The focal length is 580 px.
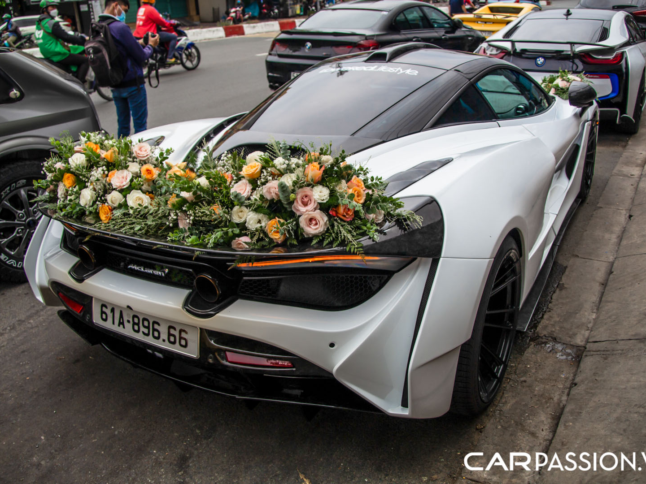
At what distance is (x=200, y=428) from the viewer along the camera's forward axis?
2.55m

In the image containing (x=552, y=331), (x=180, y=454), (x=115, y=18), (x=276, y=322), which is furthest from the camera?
(x=115, y=18)

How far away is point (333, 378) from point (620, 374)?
1.45m

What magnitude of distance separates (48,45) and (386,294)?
9110mm

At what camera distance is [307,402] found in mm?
2104

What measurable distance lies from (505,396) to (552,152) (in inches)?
56.4

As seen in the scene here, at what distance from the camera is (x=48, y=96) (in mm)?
4128

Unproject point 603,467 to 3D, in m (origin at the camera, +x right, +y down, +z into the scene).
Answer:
(1.05, 0.84, 2.14)

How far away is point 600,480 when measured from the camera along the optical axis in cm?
208

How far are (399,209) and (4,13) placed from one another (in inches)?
840

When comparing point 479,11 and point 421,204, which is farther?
point 479,11

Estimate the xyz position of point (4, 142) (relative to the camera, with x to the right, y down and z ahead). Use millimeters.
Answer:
(-2088, -655, 3799)

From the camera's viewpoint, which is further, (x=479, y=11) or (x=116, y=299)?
(x=479, y=11)

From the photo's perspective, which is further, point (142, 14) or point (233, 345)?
point (142, 14)

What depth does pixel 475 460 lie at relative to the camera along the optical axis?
2311 millimetres

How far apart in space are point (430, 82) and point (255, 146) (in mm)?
1036

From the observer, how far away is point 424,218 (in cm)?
202

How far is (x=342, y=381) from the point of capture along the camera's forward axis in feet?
6.55

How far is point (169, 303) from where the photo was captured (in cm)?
212

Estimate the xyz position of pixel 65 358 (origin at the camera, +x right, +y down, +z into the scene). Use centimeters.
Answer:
(-138, 63, 311)

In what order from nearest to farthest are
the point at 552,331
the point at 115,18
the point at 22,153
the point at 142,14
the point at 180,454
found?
the point at 180,454 < the point at 552,331 < the point at 22,153 < the point at 115,18 < the point at 142,14

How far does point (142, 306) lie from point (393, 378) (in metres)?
0.97

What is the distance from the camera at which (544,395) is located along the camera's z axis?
2.68 metres
